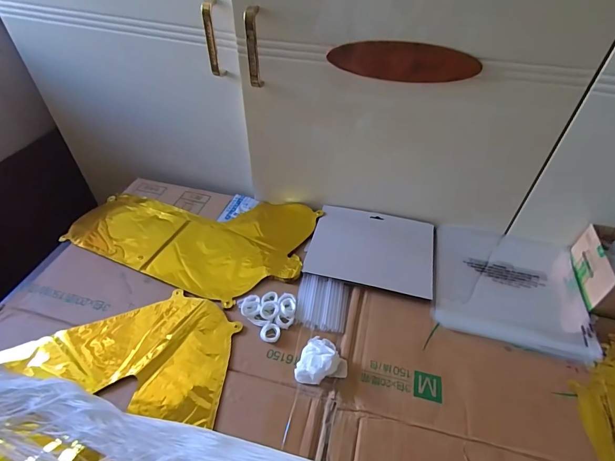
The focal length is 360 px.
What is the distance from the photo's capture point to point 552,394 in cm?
44.3

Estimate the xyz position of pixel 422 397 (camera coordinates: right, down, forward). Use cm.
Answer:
(13.9, 20.1, 43.7)

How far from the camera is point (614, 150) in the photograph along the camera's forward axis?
676 mm

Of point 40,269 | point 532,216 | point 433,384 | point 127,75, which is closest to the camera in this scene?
point 433,384

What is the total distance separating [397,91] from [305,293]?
1.415ft

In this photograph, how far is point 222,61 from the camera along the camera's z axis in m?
0.545

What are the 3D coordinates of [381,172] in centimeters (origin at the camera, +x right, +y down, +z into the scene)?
(15.4, -12.1, 75.6)

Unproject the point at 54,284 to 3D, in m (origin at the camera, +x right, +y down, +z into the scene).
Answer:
(-0.389, 0.084, 0.556)

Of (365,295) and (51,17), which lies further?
(51,17)

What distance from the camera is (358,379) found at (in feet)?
1.469

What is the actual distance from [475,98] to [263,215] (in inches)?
17.17

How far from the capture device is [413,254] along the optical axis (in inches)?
23.07

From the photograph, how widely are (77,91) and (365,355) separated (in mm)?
878

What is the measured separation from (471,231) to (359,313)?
300 millimetres

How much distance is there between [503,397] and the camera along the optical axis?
1.442 feet

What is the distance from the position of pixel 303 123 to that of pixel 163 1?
0.591m

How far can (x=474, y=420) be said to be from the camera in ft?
1.368

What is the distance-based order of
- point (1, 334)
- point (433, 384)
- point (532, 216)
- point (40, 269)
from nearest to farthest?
point (433, 384) → point (1, 334) → point (40, 269) → point (532, 216)

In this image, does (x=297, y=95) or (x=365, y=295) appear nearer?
(x=365, y=295)

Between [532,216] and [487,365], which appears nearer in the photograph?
[487,365]

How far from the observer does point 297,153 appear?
73.9 cm

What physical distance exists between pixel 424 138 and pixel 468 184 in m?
0.121

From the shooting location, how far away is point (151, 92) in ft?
3.309
